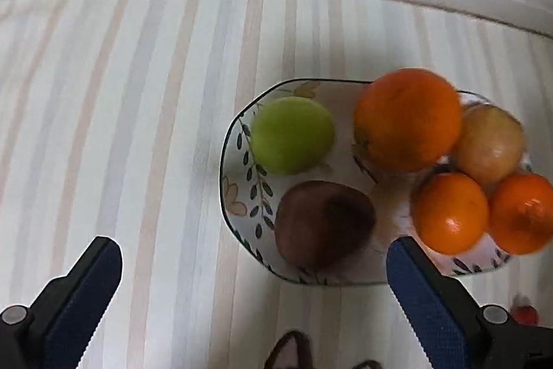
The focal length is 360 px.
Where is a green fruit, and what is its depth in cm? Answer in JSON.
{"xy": [293, 131], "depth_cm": 23.8}
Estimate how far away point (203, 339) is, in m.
0.24
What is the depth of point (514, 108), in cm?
30.8
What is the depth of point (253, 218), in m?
0.26
